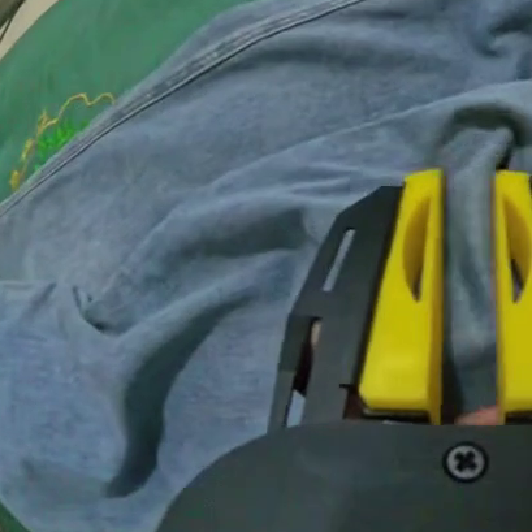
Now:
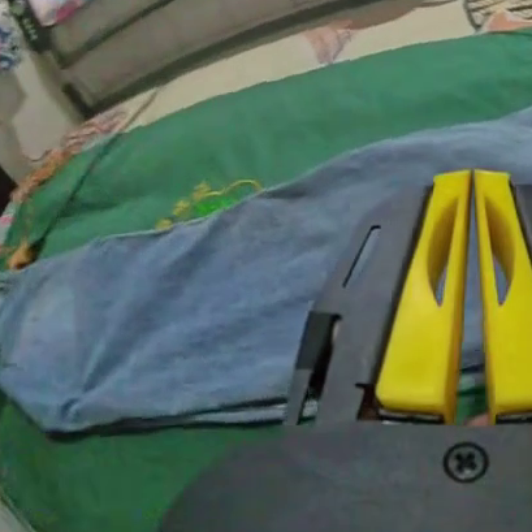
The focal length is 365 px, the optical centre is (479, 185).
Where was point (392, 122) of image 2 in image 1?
out of view
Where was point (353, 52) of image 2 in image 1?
out of view
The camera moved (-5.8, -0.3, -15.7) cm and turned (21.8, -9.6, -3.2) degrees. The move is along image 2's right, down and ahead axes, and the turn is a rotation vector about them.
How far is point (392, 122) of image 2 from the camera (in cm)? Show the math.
Same point in image 1: out of view, so can't triangulate
Depth by eye ≈ 59.1 cm
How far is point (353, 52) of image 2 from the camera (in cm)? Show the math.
Same point in image 1: out of view, so can't triangulate
Depth by eye ≈ 79.7 cm
